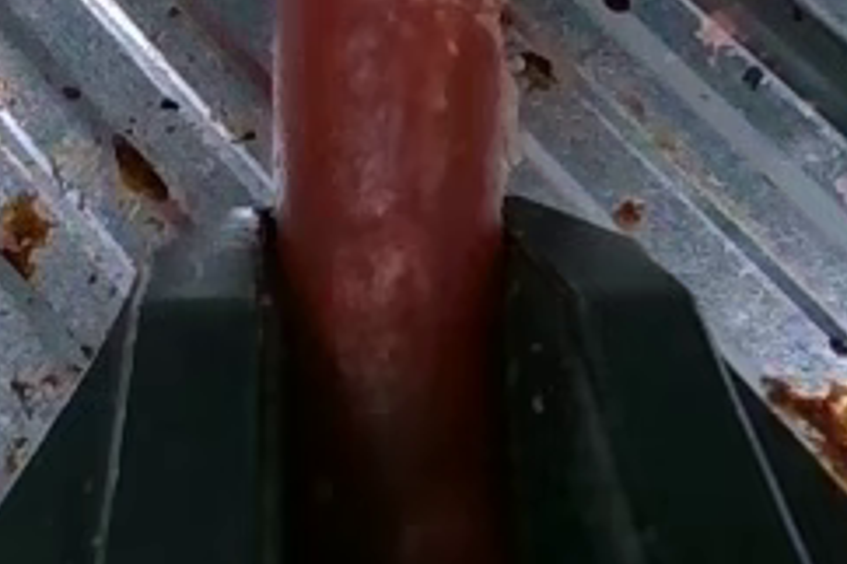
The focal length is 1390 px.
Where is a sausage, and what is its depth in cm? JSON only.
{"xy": [390, 173], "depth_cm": 8.7}
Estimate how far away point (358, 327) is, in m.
0.08
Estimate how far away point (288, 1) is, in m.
0.10
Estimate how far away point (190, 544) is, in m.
0.06
